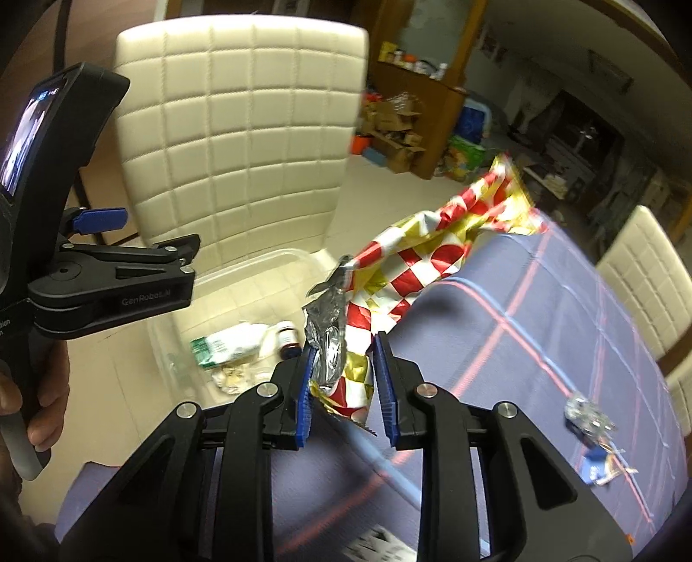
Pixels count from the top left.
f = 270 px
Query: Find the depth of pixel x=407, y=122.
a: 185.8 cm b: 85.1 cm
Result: a
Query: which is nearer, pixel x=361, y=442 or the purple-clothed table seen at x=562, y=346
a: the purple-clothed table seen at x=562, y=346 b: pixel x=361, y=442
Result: b
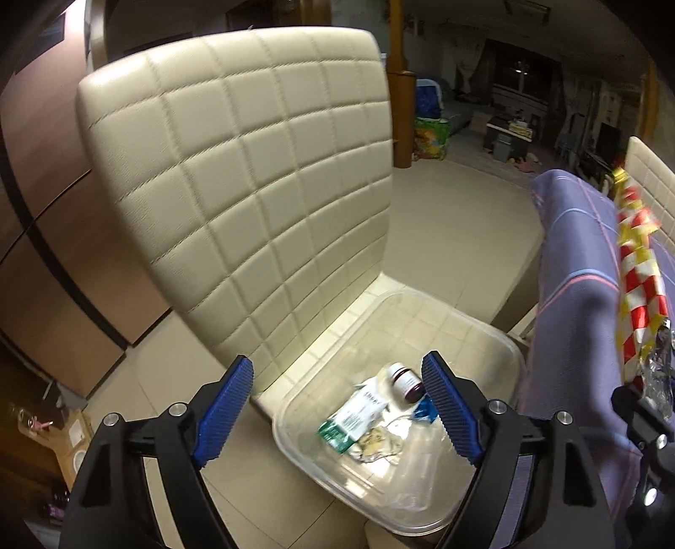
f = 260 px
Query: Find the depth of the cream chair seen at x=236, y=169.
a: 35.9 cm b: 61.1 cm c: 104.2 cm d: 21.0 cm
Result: d
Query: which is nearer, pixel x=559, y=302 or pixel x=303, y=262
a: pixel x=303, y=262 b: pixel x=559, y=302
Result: b
